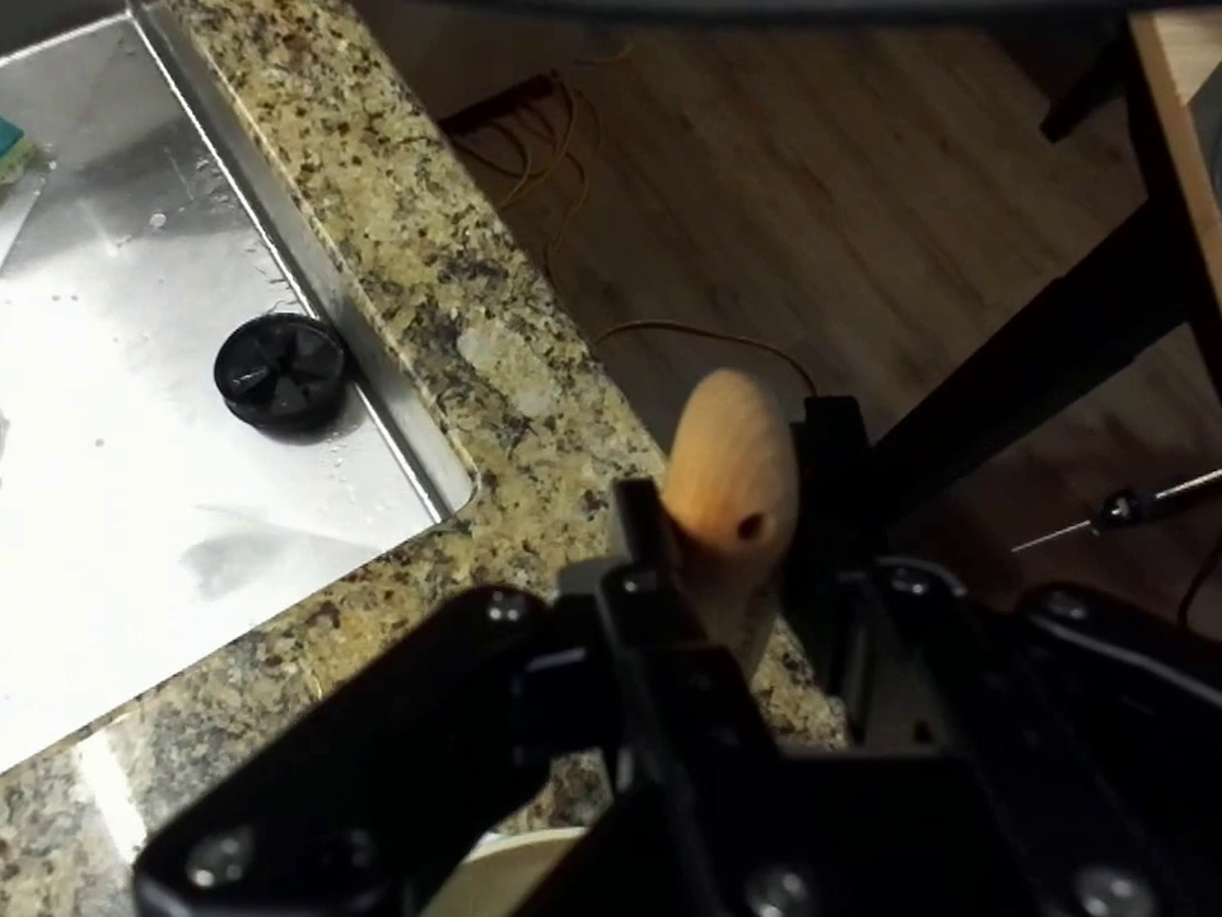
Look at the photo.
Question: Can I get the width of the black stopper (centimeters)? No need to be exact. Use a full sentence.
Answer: Side to side, the width of the black stopper is about 9cm.

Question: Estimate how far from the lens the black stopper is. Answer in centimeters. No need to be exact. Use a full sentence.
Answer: The black stopper sits 62cm from the camera.

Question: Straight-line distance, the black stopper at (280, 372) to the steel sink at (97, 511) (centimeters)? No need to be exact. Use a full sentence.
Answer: Taking depth into account, the black stopper and the steel sink are 15cm apart.

